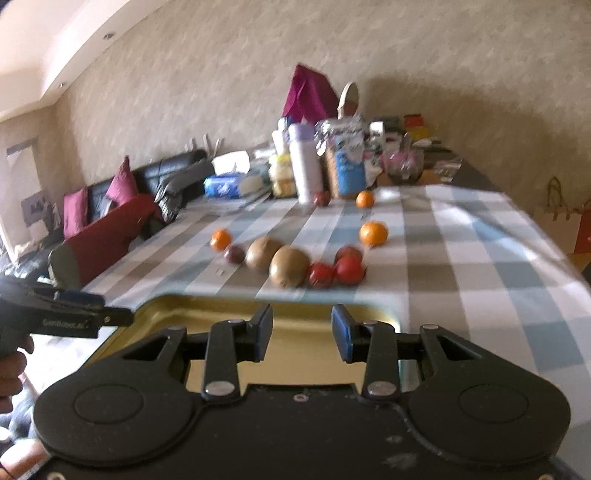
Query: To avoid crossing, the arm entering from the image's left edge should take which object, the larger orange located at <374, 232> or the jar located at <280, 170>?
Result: the jar
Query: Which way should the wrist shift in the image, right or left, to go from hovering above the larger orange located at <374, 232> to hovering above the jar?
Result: left
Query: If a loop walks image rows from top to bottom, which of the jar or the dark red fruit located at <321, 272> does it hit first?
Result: the jar
